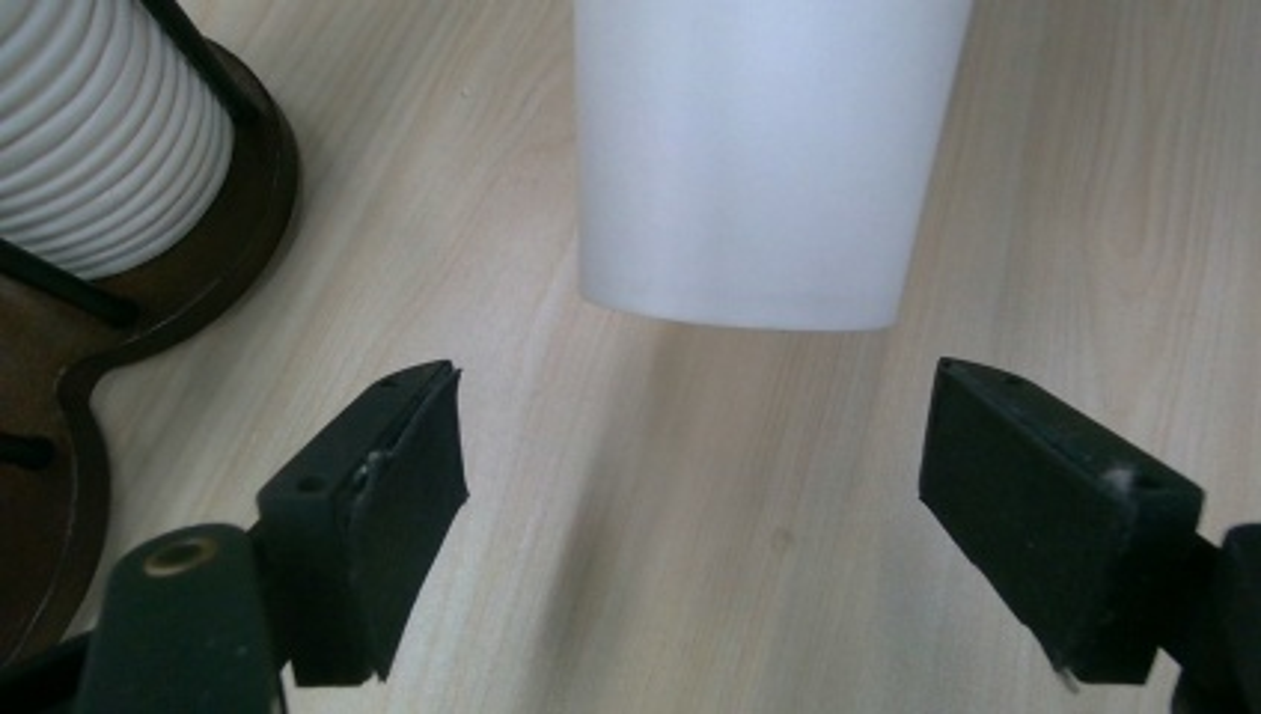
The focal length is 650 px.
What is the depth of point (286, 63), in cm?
20.3
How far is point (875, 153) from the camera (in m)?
0.09
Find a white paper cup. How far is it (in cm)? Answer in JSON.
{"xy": [762, 105], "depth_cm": 8.3}
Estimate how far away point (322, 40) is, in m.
0.21
